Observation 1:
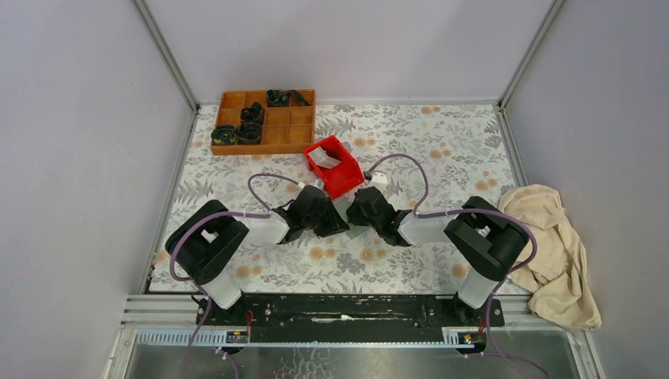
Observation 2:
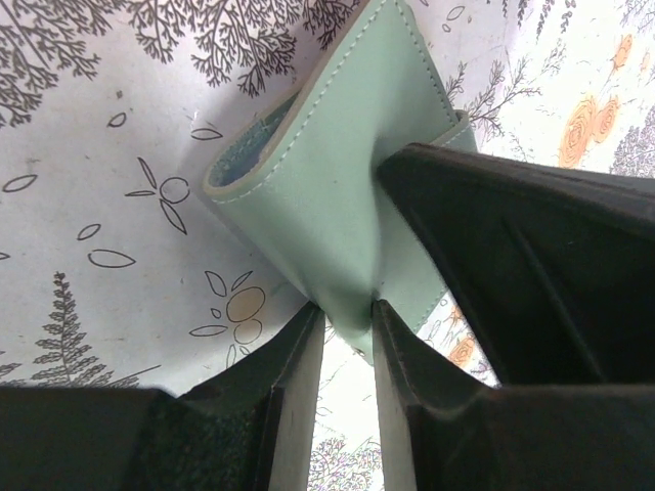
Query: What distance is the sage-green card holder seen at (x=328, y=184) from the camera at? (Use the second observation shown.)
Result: 11.6 centimetres
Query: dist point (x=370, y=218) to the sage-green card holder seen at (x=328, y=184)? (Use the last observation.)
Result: 2.2 centimetres
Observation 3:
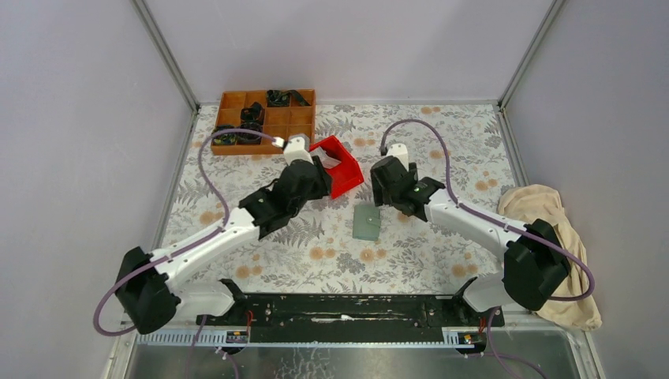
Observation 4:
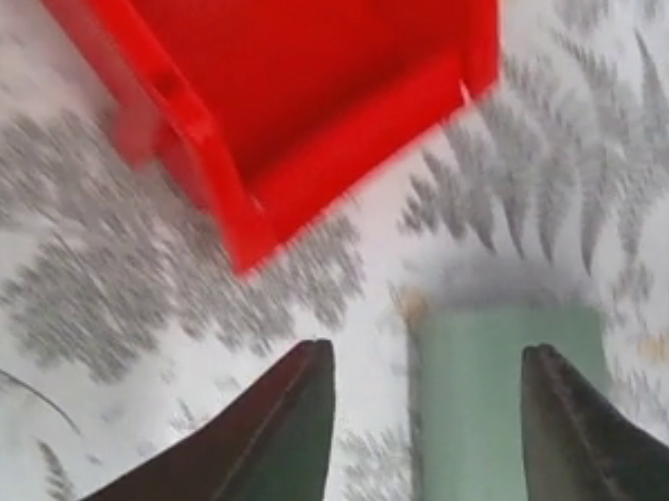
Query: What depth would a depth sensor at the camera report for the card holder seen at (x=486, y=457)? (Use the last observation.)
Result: 35.5 centimetres
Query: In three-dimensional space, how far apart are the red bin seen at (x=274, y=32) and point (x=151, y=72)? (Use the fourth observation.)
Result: 10.5 centimetres
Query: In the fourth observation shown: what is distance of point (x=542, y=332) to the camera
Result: 36.9 centimetres
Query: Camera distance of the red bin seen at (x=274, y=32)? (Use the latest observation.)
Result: 35.2 centimetres
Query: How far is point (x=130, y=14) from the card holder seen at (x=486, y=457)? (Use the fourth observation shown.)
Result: 20.2 centimetres
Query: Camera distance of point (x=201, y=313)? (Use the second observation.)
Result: 12.2 centimetres
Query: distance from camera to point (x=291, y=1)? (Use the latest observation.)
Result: 35.5 centimetres
